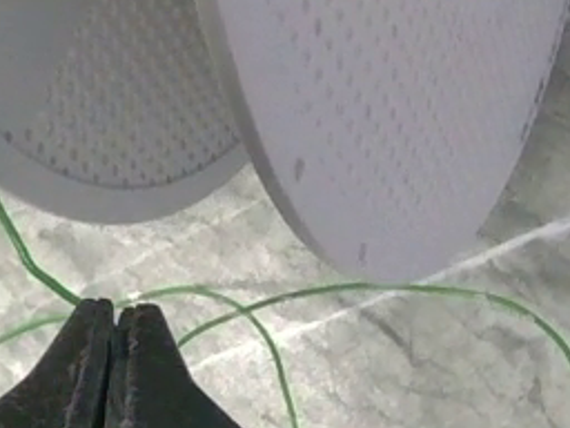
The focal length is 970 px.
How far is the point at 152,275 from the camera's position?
312mm

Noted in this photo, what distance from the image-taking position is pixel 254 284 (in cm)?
29.5

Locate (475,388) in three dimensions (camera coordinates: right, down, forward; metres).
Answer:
(0.050, 0.046, 0.266)

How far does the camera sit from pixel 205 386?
30.1 centimetres

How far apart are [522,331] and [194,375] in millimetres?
101

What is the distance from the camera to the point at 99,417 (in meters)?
0.097

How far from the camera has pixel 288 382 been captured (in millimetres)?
289

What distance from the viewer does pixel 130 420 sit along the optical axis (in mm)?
94

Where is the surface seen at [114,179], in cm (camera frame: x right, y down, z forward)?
(-3.0, -0.6, 16.5)

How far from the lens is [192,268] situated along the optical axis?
12.00 inches

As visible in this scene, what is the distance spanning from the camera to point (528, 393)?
0.261 metres

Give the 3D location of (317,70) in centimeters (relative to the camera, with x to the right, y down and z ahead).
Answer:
(0.3, -1.7, 11.7)

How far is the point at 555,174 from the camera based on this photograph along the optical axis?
26.0 centimetres
